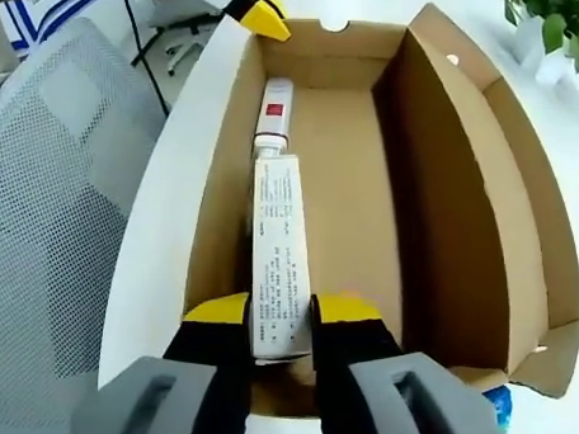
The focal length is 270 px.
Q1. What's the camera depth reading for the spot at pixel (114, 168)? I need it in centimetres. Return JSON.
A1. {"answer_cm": 23.8}

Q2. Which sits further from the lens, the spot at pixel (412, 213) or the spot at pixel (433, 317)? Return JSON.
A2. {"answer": "spot at pixel (412, 213)"}

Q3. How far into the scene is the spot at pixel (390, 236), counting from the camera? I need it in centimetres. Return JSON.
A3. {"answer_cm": 20.3}

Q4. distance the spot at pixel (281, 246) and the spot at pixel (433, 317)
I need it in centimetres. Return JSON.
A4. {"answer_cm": 12.2}

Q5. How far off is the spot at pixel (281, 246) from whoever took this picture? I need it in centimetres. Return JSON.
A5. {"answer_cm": 13.1}

